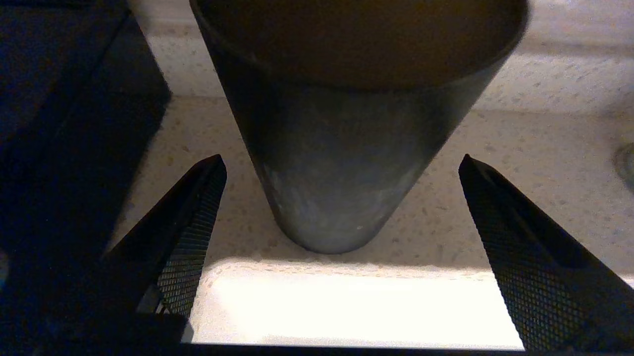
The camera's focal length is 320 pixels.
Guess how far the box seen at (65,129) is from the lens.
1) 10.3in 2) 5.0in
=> 2
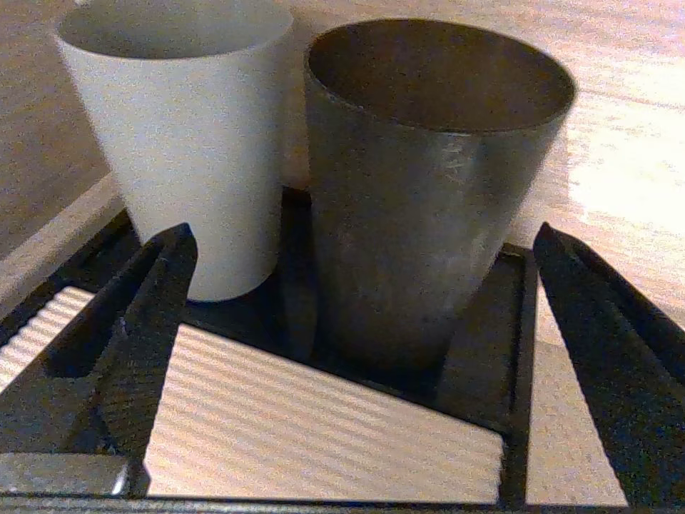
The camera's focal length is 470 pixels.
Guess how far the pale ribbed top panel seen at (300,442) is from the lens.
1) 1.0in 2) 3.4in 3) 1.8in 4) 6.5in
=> 4
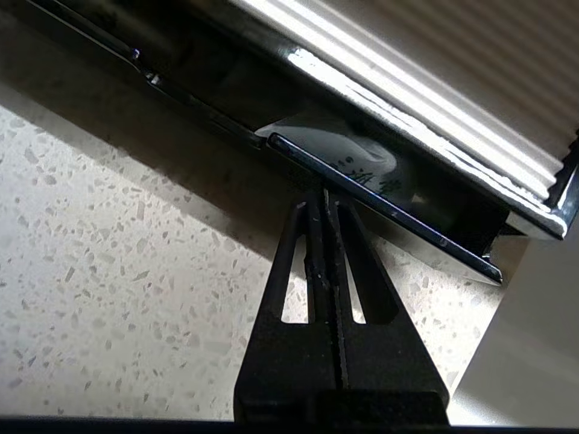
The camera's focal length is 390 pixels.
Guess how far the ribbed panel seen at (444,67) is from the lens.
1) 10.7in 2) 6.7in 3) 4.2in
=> 3
